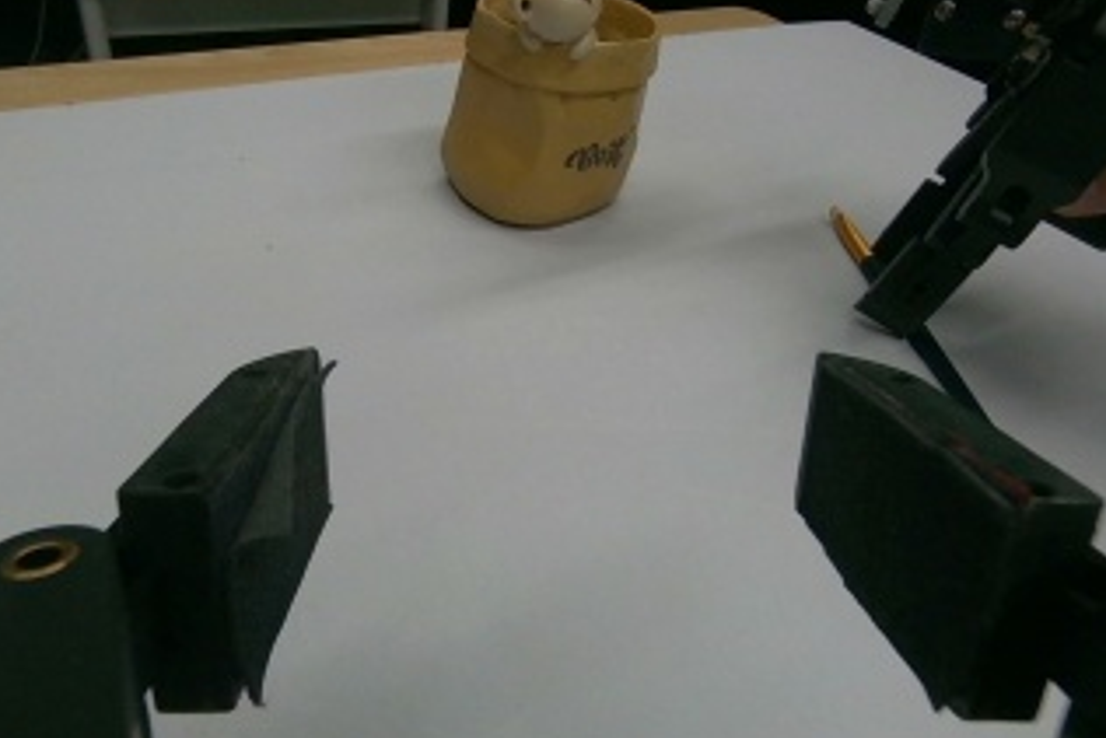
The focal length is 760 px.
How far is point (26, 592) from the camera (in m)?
0.061
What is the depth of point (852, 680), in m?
0.189
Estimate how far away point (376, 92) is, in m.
0.411
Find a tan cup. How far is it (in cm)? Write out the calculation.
Position in the image: (544, 117)
Edges: (458, 85), (635, 126)
Apparent size = sqrt((635 - 458)**2 + (126 - 85)**2) = 182 px
Physical size ~ 7.4 cm
Distance = focal length * physical size / apparent size = 760 * 7.4 / 182 = 30.9 cm
